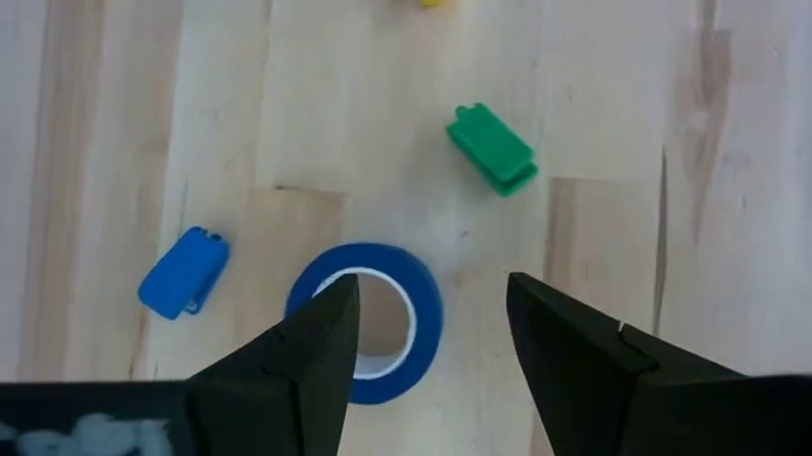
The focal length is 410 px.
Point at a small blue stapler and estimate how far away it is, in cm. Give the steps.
Position in the image: (183, 271)
Endpoints: (158, 314), (212, 233)
Span in the image = sqrt((212 - 158)^2 + (314 - 233)^2) = 97 px
True span ≈ 4.0 cm
Distance from the camera = focal length * true span / span in the image = 410 * 4.0 / 97 = 16.9 cm
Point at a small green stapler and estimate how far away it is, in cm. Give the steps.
Position in the image: (494, 150)
Endpoints: (457, 106), (526, 183)
Span in the image = sqrt((526 - 457)^2 + (183 - 106)^2) = 103 px
True span ≈ 4.2 cm
Distance from the camera = focal length * true span / span in the image = 410 * 4.2 / 103 = 16.7 cm
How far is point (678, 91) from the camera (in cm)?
16.7
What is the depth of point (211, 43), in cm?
19.7
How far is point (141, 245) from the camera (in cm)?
19.8
